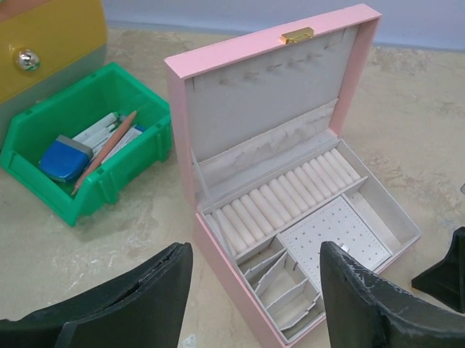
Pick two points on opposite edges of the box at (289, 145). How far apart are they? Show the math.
Actual size ≈ 27.9 cm
Endpoints: (268, 29), (321, 321)
Size in the image = √((321 − 268)² + (321 − 29)²) = 297 px
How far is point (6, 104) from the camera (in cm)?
36.1
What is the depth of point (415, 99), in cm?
68.4
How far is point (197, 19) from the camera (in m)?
0.63
